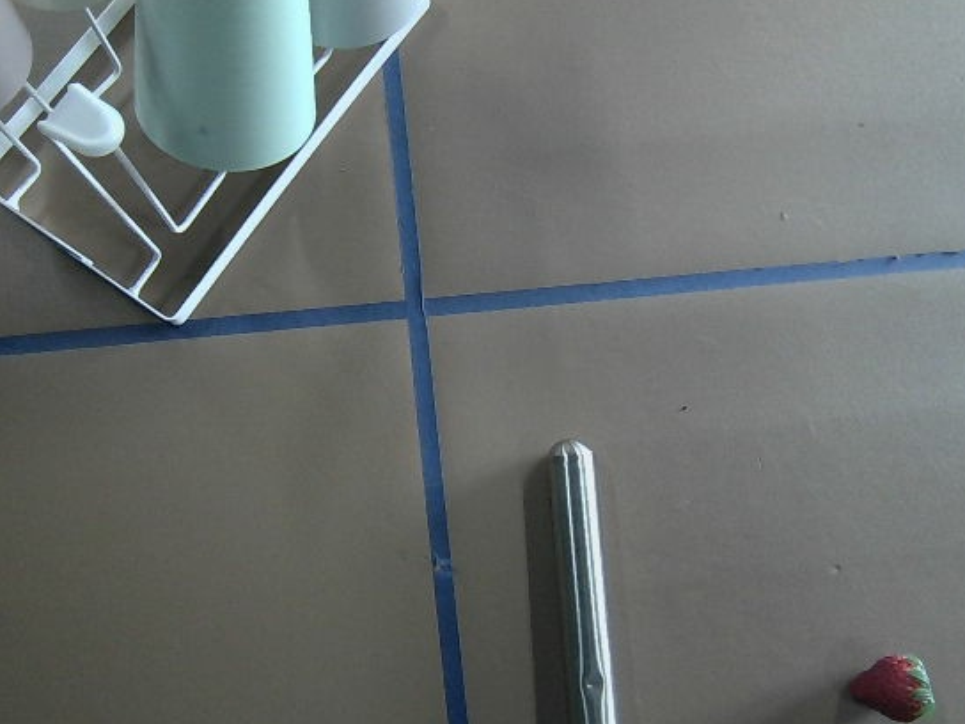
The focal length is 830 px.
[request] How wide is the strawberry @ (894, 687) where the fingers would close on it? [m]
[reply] 0.032 m
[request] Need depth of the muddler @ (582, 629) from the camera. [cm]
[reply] 40.4 cm
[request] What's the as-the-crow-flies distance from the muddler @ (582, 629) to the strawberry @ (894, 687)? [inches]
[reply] 6.1 in
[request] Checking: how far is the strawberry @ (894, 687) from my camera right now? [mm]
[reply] 401 mm
